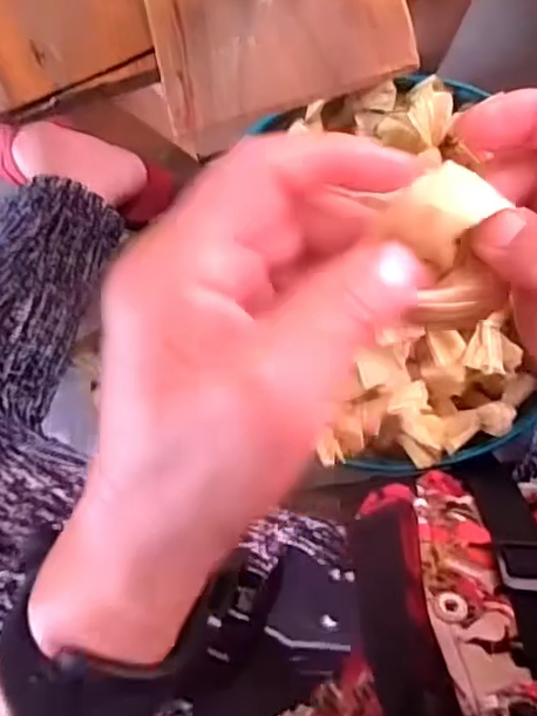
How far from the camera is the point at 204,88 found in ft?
0.867

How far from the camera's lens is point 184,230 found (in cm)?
16.5

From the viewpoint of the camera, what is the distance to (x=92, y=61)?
276 millimetres

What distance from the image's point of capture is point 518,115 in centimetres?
18.6

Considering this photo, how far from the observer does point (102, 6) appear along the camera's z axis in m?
0.271

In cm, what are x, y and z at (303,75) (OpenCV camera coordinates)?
(1.4, -11.3, 26.0)

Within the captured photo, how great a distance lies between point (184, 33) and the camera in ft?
0.861

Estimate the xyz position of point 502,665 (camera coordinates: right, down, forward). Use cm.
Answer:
(9.6, 12.1, 29.9)

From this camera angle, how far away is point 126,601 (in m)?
0.186

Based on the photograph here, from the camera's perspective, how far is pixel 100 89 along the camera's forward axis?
0.285 m

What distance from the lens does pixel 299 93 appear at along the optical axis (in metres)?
0.261
